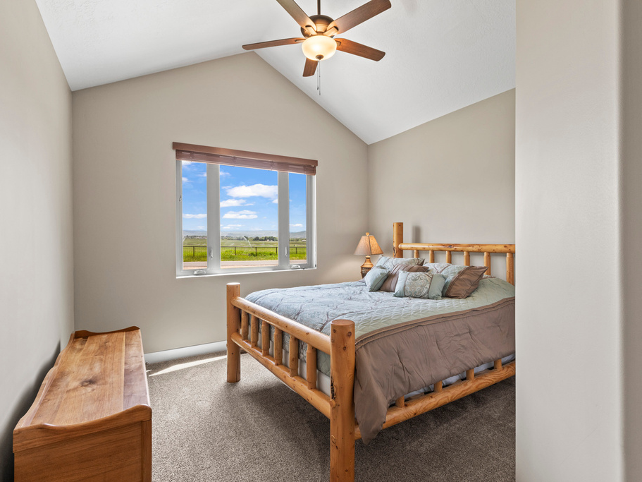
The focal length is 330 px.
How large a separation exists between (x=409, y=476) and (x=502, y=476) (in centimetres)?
45

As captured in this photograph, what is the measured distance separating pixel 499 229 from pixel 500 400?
150 centimetres

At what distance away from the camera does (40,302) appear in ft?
5.55

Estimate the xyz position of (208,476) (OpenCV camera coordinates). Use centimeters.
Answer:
(-56, 118, 167)

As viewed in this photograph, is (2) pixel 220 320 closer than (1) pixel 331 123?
Yes

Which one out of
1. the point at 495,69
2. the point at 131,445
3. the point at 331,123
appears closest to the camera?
the point at 131,445

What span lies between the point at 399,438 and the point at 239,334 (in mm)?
1446

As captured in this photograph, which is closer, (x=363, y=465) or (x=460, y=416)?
(x=363, y=465)

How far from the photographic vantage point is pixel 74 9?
1.86 meters

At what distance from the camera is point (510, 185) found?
3002 mm

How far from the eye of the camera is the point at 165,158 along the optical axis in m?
3.27

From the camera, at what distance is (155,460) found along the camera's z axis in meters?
1.79

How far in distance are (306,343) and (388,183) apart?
2970 millimetres

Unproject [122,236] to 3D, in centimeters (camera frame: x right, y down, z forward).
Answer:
(-183, -4, 307)

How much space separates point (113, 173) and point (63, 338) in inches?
57.8

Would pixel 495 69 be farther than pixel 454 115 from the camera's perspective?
No

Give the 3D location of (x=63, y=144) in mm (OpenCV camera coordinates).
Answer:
(-1877, -704, 2428)

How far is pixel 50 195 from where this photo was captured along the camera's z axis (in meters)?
1.98

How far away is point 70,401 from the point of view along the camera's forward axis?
1346 millimetres

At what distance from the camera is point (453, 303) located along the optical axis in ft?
7.72

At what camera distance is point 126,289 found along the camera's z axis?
10.1 feet

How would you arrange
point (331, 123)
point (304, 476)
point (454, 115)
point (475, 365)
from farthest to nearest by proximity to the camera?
point (331, 123) → point (454, 115) → point (475, 365) → point (304, 476)

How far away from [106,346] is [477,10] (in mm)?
3441
